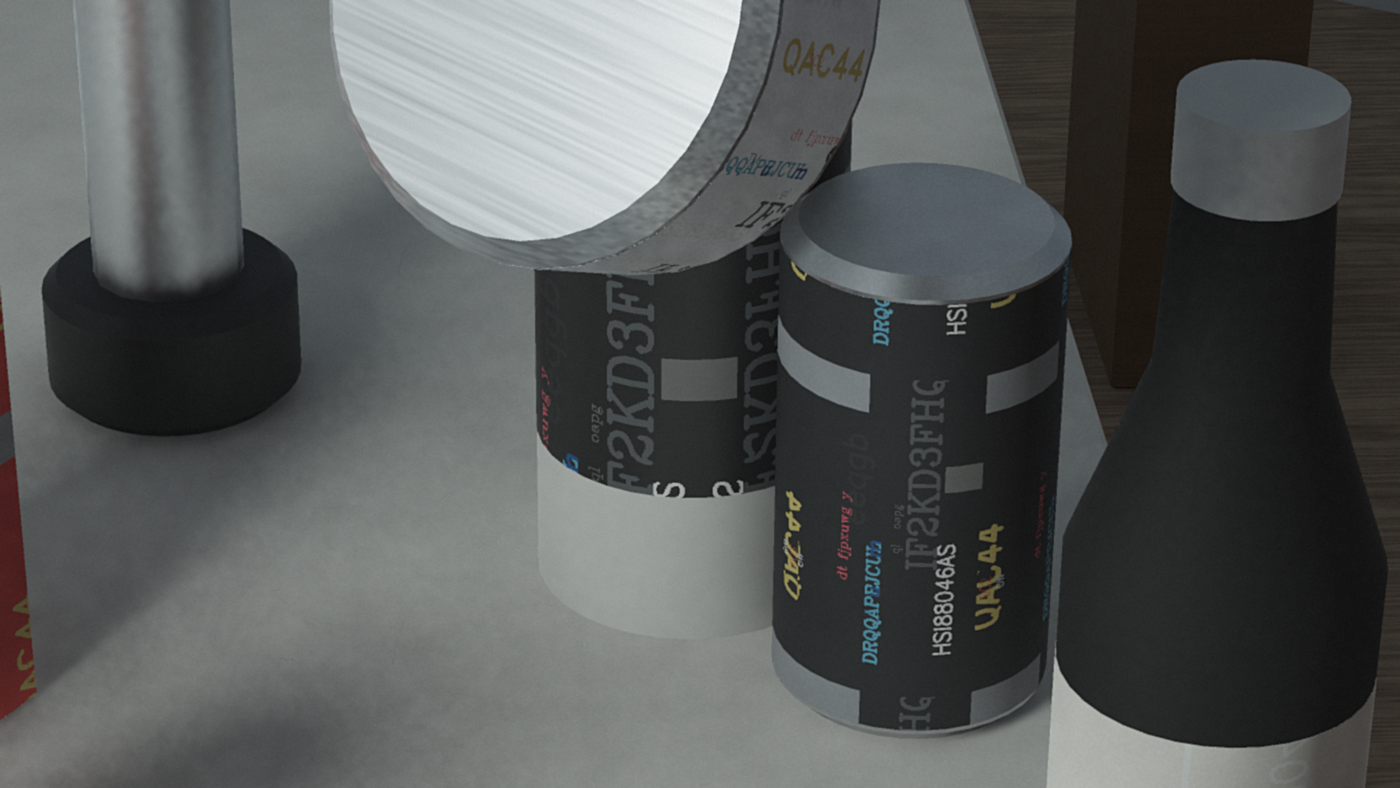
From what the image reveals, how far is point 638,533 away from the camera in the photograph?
36.66 inches

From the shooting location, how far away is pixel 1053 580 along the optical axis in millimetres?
969

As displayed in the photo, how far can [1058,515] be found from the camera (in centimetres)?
99.7

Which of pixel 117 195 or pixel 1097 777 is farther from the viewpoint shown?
pixel 117 195

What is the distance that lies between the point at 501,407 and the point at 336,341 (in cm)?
6.0

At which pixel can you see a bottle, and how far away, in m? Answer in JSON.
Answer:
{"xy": [1230, 481], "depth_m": 0.684}

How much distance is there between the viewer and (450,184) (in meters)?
0.586

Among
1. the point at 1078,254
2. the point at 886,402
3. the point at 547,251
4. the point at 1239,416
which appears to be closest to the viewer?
the point at 547,251

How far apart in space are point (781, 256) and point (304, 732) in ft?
0.527

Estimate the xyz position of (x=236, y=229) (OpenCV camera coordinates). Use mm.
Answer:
(-123, -44, 1028)

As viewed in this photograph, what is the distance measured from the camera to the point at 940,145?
1192 millimetres

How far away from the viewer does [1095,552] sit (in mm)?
701

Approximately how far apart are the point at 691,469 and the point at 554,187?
34.9 cm

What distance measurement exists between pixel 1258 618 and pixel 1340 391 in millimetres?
2183

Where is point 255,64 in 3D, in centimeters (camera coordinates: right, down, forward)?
(-14.3, -10.6, 124.2)

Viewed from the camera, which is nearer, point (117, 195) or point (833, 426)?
point (833, 426)

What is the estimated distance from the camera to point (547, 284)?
0.920 metres

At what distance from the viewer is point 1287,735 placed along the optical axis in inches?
27.55
